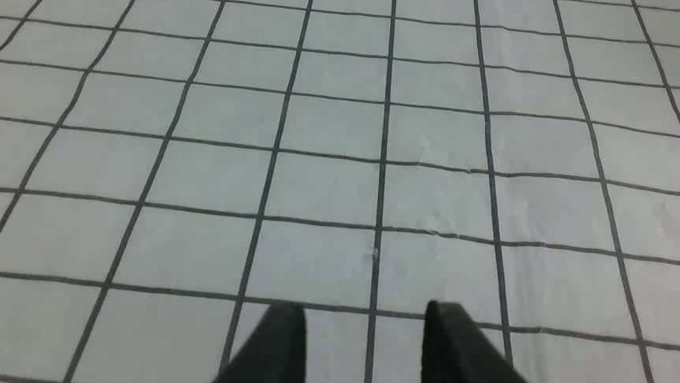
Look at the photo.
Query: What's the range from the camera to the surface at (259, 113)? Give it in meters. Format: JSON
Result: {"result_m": 0.323}
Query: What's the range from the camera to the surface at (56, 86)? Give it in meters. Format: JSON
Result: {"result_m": 0.324}
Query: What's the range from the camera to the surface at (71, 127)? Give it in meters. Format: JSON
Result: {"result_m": 0.306}
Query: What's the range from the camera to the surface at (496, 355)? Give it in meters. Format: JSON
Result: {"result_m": 0.096}
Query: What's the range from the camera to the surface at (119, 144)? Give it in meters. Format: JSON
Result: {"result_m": 0.301}
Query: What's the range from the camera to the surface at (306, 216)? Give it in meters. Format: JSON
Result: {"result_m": 0.279}
